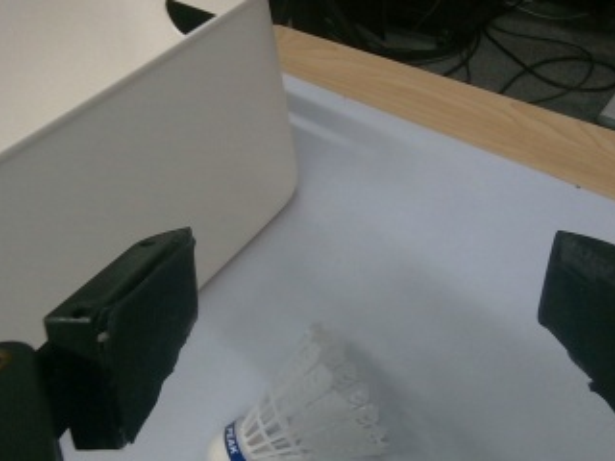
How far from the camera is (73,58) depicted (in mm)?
308

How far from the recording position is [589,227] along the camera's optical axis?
25.5cm

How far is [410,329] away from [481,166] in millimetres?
141

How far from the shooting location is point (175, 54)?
166 millimetres

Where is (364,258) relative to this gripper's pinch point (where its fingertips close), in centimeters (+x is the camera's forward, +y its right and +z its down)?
(15.4, 2.2, 1.1)

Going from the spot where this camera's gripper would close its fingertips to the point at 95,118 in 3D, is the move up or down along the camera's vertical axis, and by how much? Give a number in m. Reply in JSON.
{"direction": "up", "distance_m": 0.047}

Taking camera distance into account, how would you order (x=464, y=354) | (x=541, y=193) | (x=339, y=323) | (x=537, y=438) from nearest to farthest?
(x=537, y=438)
(x=464, y=354)
(x=339, y=323)
(x=541, y=193)

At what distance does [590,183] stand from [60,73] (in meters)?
0.396

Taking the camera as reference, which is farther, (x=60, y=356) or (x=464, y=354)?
(x=464, y=354)

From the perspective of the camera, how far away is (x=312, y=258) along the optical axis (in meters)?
0.272

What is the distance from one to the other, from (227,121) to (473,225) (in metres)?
0.168

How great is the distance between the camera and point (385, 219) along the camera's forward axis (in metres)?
0.282

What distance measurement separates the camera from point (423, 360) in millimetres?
221

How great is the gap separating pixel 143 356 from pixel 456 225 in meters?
0.237

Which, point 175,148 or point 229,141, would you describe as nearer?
point 175,148

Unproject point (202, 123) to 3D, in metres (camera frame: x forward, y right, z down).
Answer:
(0.195, -0.048, -0.049)

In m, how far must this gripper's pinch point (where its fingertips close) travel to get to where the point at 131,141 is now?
0.111

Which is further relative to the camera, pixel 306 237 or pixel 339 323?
pixel 306 237

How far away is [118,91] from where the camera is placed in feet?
0.511

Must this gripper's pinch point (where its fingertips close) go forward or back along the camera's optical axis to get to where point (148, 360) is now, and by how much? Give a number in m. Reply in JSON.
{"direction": "back", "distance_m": 0.039}

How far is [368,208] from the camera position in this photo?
0.953 ft

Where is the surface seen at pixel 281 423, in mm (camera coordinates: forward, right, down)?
(175, -11, 81)

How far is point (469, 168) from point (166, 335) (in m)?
0.272

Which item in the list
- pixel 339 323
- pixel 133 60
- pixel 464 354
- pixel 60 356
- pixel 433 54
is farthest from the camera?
pixel 433 54

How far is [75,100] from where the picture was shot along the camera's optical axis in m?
0.321

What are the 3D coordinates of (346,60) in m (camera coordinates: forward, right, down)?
(0.448, 0.043, -0.183)

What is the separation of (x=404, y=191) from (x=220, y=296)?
0.145m
